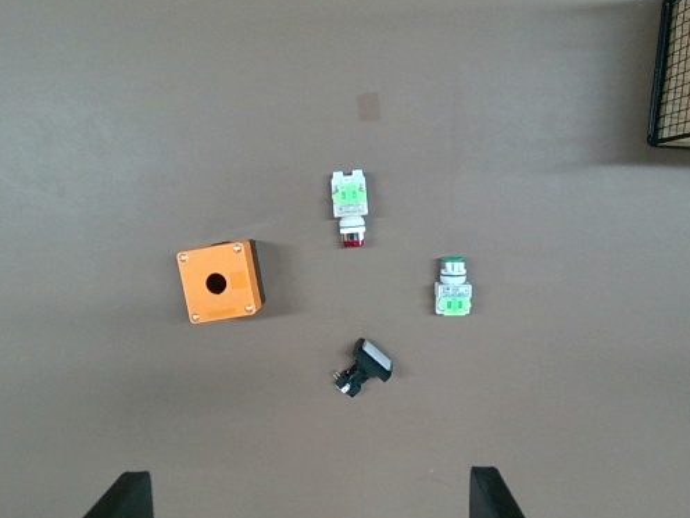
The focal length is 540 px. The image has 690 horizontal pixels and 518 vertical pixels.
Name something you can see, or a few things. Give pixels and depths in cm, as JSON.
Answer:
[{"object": "red button", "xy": [347, 202], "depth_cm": 58.6}, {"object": "small black switch", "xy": [365, 365], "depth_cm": 59.7}, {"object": "green-capped switch", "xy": [454, 288], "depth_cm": 59.0}]

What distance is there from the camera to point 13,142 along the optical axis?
0.612 meters

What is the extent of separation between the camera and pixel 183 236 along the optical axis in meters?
0.618

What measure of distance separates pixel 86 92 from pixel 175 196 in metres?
0.150

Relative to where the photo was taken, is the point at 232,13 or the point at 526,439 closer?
the point at 232,13

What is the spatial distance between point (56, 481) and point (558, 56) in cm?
77.2

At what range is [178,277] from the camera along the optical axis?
0.623 m

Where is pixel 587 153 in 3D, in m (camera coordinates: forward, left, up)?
(0.596, -0.269, 0.117)

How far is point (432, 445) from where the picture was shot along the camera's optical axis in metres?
0.634

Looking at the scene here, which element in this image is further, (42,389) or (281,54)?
(42,389)

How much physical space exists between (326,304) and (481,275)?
179mm

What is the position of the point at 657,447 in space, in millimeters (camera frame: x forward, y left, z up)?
(627, -373, -226)

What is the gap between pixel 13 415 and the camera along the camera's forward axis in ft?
2.116

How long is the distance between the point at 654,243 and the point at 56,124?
0.688m

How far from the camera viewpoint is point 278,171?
1.993 feet

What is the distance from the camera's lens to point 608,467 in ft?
2.071

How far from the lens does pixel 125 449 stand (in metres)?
0.646
